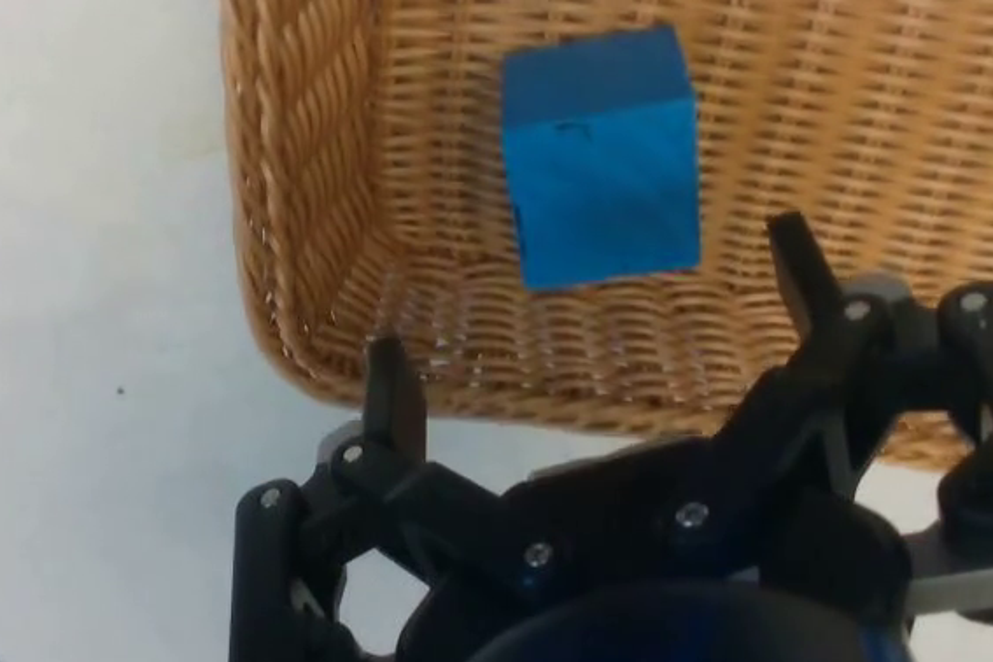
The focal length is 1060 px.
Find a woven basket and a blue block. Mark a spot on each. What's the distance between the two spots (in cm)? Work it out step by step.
Woven basket: pixel (850, 109), depth ≈ 31.5 cm
Blue block: pixel (601, 109), depth ≈ 26.8 cm
Gap in the image plane ≈ 8.1 cm
Depth gap = 31.5 - 26.8 = 4.7 cm
Total distance = √(gap in the image plane² + depth gap²) = √(8.1² + 4.7²) = 9.4 cm
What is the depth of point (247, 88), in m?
0.267
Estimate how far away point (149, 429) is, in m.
0.441
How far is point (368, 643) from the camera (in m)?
0.523
